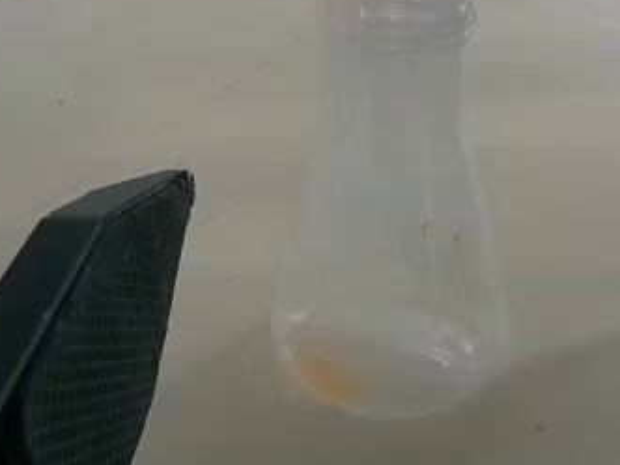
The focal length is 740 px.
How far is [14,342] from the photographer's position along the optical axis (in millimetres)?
65

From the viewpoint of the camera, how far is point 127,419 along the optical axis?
81mm

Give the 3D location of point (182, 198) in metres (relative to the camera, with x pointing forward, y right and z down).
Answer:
(0.102, -0.017, -0.005)

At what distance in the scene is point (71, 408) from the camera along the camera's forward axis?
7.0cm

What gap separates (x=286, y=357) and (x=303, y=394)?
0.66 inches

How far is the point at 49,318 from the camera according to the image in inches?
2.65

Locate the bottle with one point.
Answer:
[394,247]

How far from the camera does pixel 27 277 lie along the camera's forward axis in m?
0.071

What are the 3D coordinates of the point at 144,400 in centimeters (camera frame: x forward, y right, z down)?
(8.6, -1.8, 1.8)

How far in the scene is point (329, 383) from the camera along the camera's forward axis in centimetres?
26.0

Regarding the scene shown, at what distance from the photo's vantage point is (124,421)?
3.16 inches

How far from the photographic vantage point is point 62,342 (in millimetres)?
68
